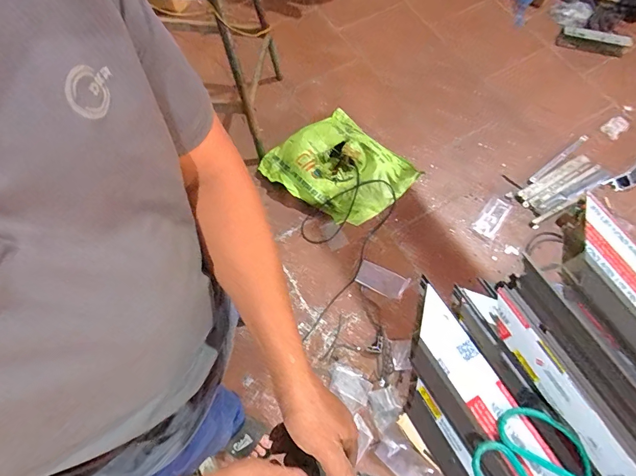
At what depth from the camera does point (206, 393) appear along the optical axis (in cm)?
48.6

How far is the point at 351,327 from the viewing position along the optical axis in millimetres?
1318

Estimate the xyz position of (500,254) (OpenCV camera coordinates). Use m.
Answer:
(0.671, 0.061, 1.430)

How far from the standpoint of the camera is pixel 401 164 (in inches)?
57.56

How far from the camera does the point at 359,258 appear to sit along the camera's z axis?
4.627 feet

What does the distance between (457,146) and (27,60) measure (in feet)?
5.31

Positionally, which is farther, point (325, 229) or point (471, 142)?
point (471, 142)

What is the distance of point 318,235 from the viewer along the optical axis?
1.44 meters

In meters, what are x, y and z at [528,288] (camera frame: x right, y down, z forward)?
(0.213, 0.052, 0.397)

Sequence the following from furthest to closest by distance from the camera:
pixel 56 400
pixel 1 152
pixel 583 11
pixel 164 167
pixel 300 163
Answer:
1. pixel 583 11
2. pixel 300 163
3. pixel 164 167
4. pixel 56 400
5. pixel 1 152

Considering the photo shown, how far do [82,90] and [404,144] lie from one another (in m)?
1.50

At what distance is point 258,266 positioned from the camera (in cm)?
38.6

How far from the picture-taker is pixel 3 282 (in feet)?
0.68

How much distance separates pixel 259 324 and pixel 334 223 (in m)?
1.07

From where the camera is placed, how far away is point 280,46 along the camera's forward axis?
5.901 ft

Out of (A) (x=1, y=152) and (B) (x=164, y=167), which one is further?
(B) (x=164, y=167)

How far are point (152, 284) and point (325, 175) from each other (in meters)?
1.14

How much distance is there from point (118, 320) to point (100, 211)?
0.08m

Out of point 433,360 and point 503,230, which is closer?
point 433,360

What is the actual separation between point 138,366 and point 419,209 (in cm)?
134.3

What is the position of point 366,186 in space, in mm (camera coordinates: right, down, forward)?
(174, -185, 1395)

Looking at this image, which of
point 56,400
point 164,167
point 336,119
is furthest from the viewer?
point 336,119

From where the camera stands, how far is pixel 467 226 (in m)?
1.48
